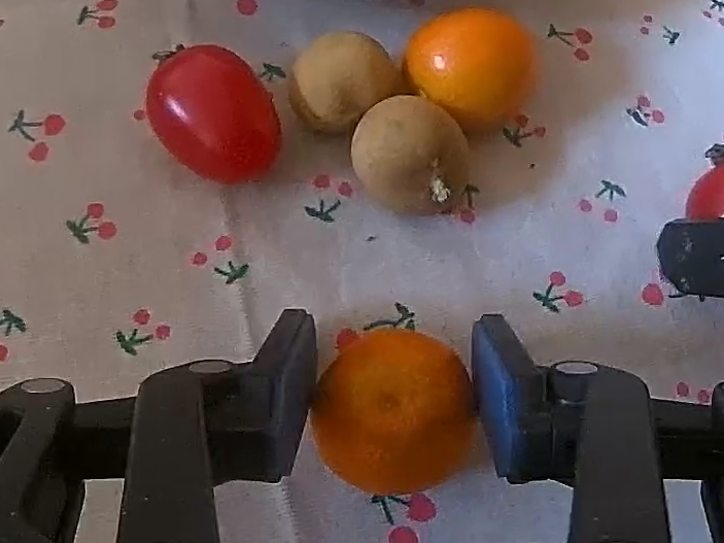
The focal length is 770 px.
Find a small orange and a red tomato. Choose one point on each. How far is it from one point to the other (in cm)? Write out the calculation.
Small orange: pixel (472, 63), depth ~ 19.2 cm
Red tomato: pixel (214, 119), depth ~ 17.4 cm
Difference across the image ~ 6.2 cm
Depth difference = 19.2 - 17.4 = 1.8 cm
Distance = sqrt(difference across the image**2 + depth difference**2) = sqrt(6.2**2 + 1.8**2) = 6.5 cm
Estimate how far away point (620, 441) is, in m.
0.083
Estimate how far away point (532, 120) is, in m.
0.219
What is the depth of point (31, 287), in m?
0.167
